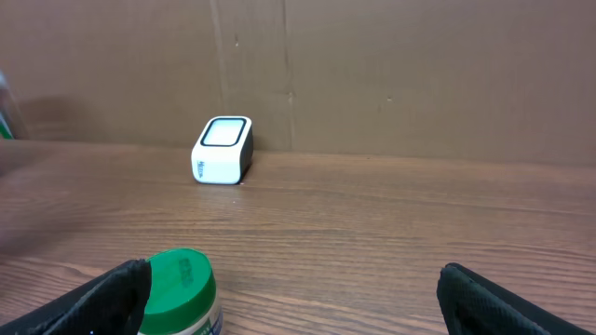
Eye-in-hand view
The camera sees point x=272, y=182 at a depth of 529mm.
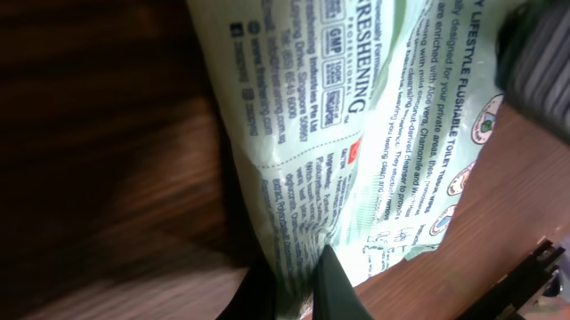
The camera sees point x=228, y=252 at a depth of 88mm.
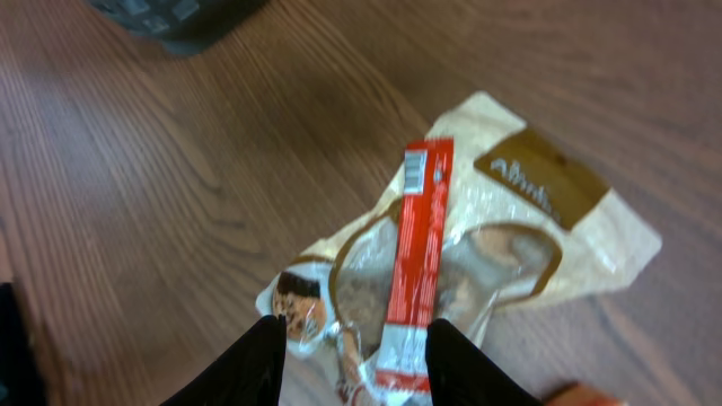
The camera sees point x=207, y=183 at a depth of 308mm.
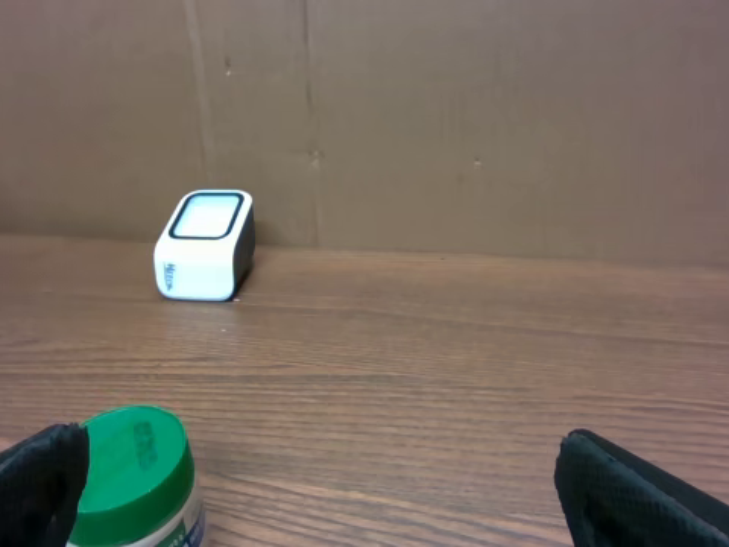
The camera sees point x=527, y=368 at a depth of 414mm.
